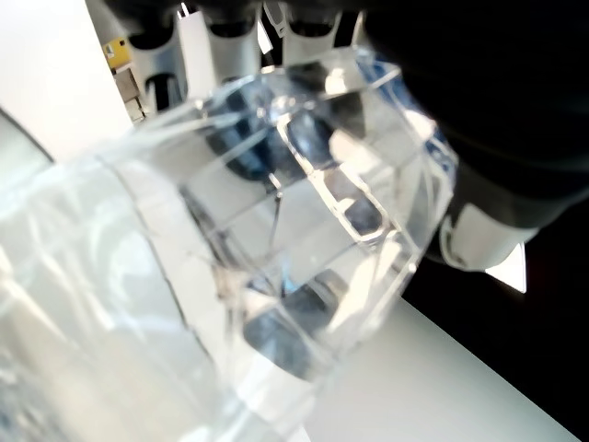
1. Is distance camera to pixel (x=89, y=21) smaller than 0.3 m? Yes or no?
No.
2. how far apart pixel (x=132, y=88) and pixel (x=89, y=21)
Give it in meters.
5.31 m.
3. How far off is pixel (x=132, y=88) from whoever took this picture, in meters?
5.13 m.
